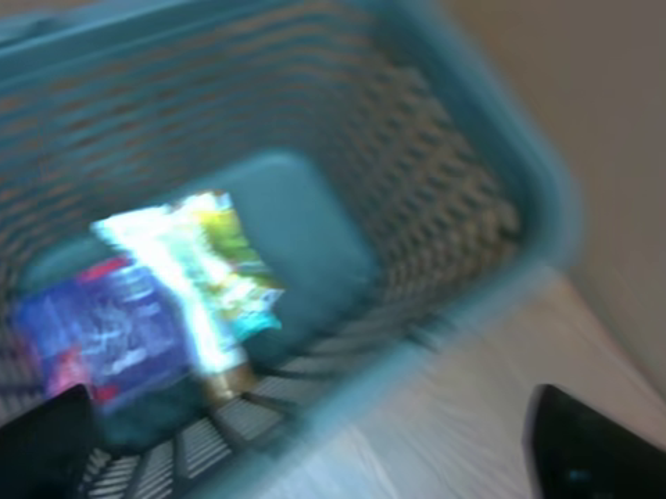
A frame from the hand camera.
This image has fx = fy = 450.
Judging from the image, how far is the surface at [372, 269] from the green packet at [208, 264]? Use mm.
189 mm.
what is distance between the purple packet at [89, 326] and the basket at [526, 167]
Use mm.
377 mm.
Which is closest to the camera between the surface at [307, 96] and the basket at [526, 167]?
The basket at [526, 167].
Which is at less depth: the purple packet at [89, 326] or the surface at [372, 269]?
The purple packet at [89, 326].
Depth estimate for the surface at [662, 60], please. Use mm.
465 mm.
